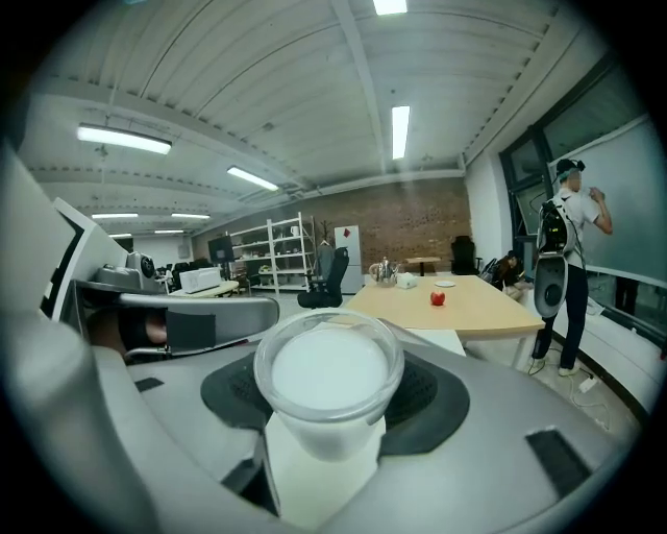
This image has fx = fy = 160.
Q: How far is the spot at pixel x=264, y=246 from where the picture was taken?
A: That's 445.7cm.
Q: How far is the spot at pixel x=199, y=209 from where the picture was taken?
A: That's 404.7cm.
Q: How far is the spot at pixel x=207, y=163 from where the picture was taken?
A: That's 205.4cm.
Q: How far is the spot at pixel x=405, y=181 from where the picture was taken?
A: That's 315.9cm.
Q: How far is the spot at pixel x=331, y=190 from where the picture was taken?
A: That's 347.9cm.
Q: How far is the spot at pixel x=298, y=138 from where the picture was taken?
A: That's 202.1cm.
